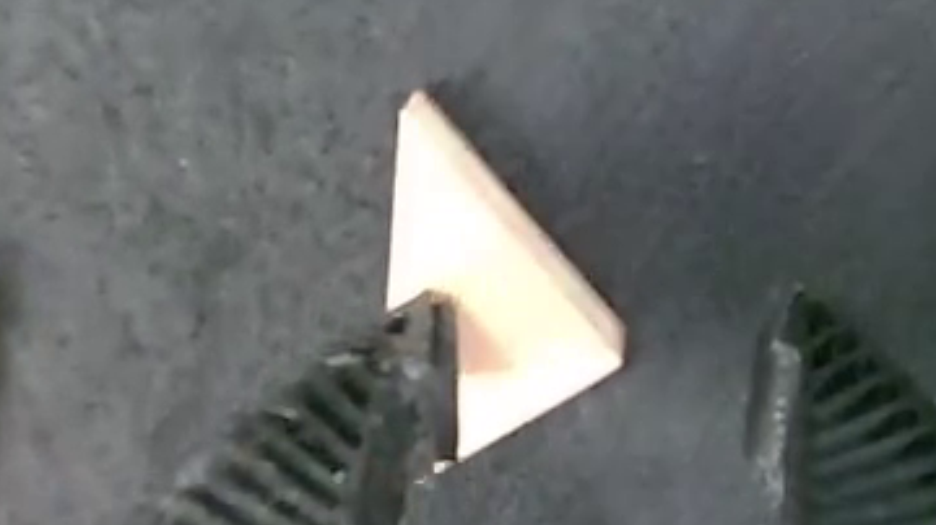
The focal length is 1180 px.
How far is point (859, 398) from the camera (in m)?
0.11
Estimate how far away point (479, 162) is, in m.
0.12
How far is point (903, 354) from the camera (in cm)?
12.8
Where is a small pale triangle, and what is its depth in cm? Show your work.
Pixel: (490, 279)
Edges: (396, 138), (550, 406)
Size in the image = sqrt((550 - 396)^2 + (406 - 138)^2) = 309 px
Real size ≈ 3.3 cm
Distance = focal length * real size / size in the image = 1180 * 3.3 / 309 = 12.6 cm
